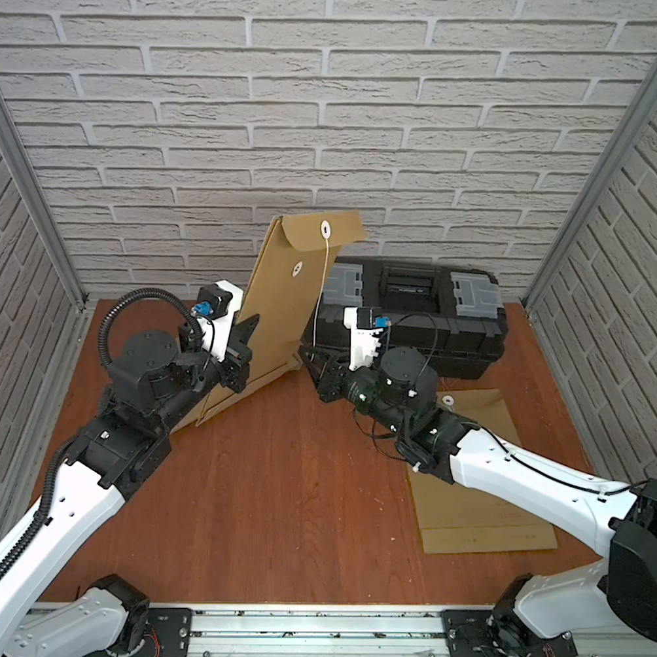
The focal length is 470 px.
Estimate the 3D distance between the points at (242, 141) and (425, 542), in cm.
84.0
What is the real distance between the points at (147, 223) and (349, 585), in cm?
87.0
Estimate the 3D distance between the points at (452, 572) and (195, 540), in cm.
45.7
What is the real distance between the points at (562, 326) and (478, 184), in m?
0.413
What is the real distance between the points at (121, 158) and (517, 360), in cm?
99.4
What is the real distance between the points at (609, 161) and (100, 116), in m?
1.003
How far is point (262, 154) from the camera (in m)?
0.974
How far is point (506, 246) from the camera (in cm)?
115.2
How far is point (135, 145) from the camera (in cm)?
95.9
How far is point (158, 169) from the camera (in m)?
0.999
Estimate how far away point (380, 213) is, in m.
1.086
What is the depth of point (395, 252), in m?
1.168
